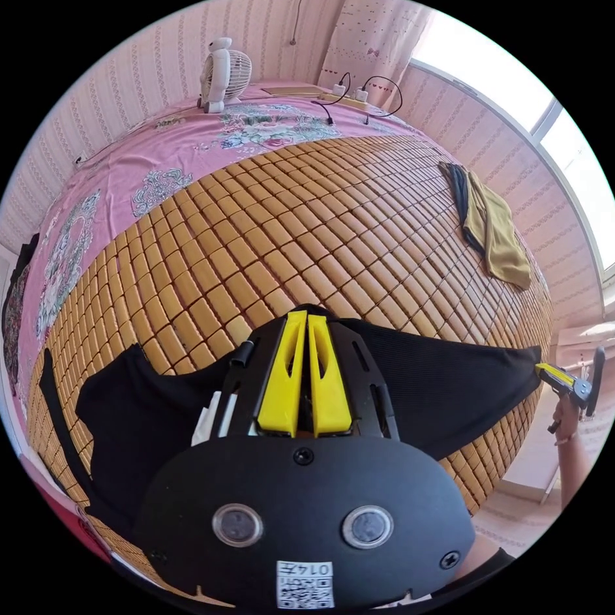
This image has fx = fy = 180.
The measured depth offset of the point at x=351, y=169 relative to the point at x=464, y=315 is 60 millimetres.
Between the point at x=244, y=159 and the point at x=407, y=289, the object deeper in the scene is the point at x=244, y=159.
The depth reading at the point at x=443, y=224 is 255 millimetres.
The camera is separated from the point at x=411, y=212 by 248 millimetres.
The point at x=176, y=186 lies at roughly 221 millimetres from the camera.
